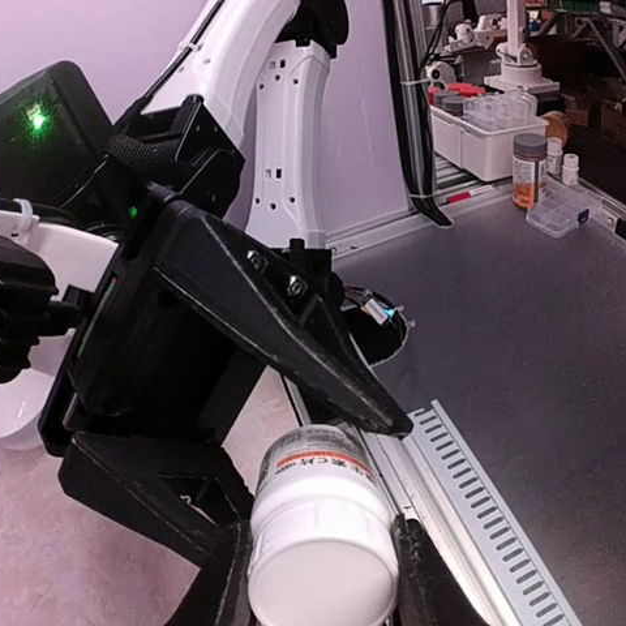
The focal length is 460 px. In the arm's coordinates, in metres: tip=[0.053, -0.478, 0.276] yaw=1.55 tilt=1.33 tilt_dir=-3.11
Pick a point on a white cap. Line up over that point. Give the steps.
White cap: pixel (324, 564)
Spot straight below the gripper: (321, 541)
Gap right in the picture ≈ 0.004 m
Gap up in the picture ≈ -0.013 m
Picture right, in the arm's axes = (cos(yaw), sin(yaw)) = (cos(1.55), sin(1.55)) = (0.021, 1.000)
Picture up, in the arm's axes = (-sin(yaw), cos(yaw)) = (-1.000, 0.021)
Move = gap right × picture right + gap up × picture up = 0.004 × (0.021, 1.000) + (-0.013) × (-1.000, 0.021) = (0.013, 0.004) m
Goal = tip + move = (0.053, -0.478) + (0.013, 0.004) = (0.066, -0.474) m
Distance to move = √(0.013² + 0.004²) = 0.014 m
Lined up before moving (within 0.02 m)? 0.014 < 0.02, so yes
